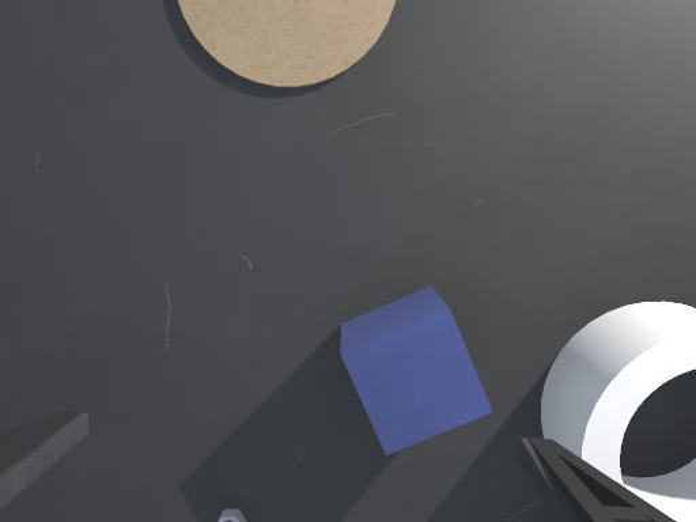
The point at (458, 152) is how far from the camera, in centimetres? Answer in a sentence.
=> Relative to the camera, the point at (458, 152) sits at a depth of 25.6 centimetres.
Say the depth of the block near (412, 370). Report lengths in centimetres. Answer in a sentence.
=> The camera is separated from the block near (412, 370) by 22.1 centimetres.
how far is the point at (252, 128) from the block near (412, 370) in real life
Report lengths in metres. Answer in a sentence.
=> A string stretched from the block near (412, 370) to the point at (252, 128) would measure 0.131 metres.
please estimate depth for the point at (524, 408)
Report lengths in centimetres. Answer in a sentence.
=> The estimated depth of the point at (524, 408) from the camera is 27.4 centimetres.
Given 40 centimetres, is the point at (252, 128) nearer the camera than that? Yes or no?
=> Yes
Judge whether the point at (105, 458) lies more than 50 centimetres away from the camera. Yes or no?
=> No
